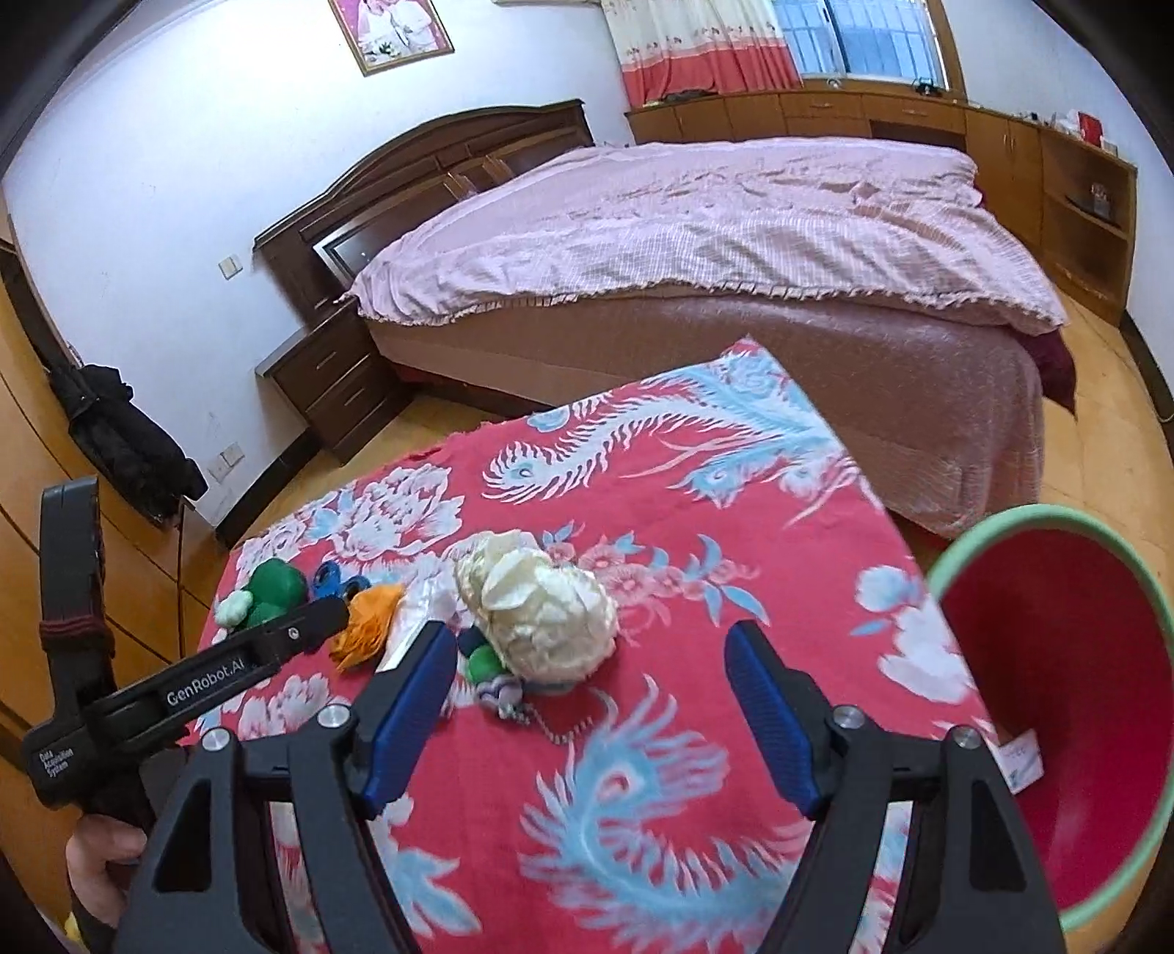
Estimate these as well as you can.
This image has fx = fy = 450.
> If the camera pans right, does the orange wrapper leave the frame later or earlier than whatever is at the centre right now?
Earlier.
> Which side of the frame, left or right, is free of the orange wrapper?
Right.
